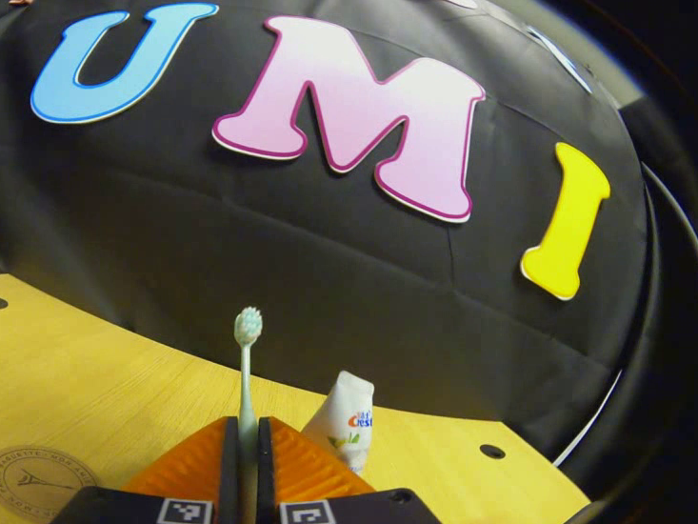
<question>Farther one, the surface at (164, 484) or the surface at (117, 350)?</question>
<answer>The surface at (117, 350).</answer>
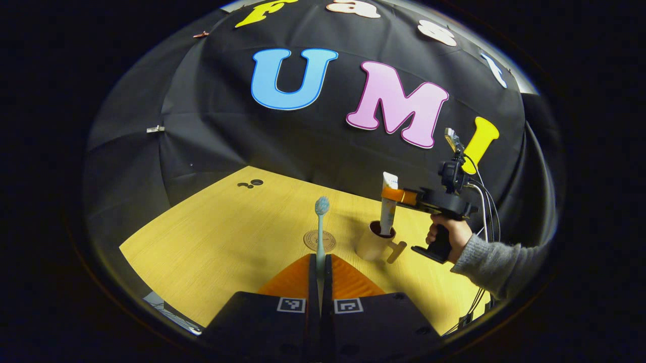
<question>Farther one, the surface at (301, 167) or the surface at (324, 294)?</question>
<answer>The surface at (301, 167).</answer>
